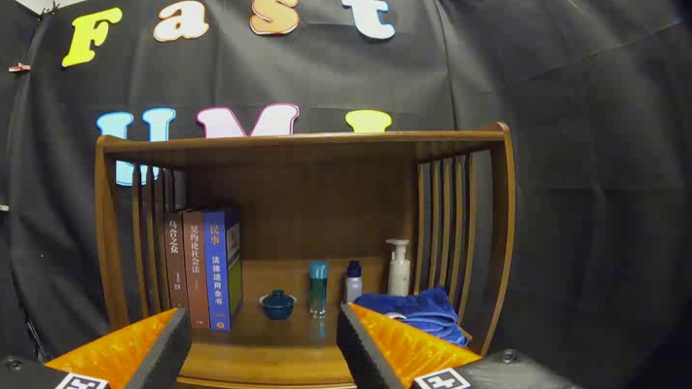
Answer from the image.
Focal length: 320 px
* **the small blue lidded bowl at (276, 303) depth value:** 59cm.
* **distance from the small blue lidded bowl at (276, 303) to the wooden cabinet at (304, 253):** 17cm.
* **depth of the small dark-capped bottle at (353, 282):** 63cm.
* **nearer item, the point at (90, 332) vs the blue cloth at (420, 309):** The blue cloth at (420, 309).
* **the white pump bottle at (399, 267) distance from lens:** 66cm.
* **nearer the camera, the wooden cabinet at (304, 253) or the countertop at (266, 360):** The countertop.
